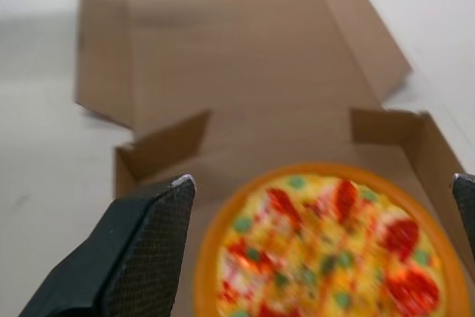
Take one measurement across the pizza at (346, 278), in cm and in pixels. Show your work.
Real size ≈ 13.2 cm
Edges: (215, 278), (443, 278)
Size in pixels = 443 − 215 = 228 px
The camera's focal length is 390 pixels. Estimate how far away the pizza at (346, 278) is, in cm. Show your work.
Depth = focal length × real size ÷ size in pixels = 390 × 13.2 ÷ 228 = 22.6 cm
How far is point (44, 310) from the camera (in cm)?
5.6
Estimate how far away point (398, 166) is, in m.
0.309
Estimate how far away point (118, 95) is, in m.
0.307
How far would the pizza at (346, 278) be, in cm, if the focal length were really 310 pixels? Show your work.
Depth = focal length × real size ÷ size in pixels = 310 × 13.2 ÷ 228 = 17.9 cm
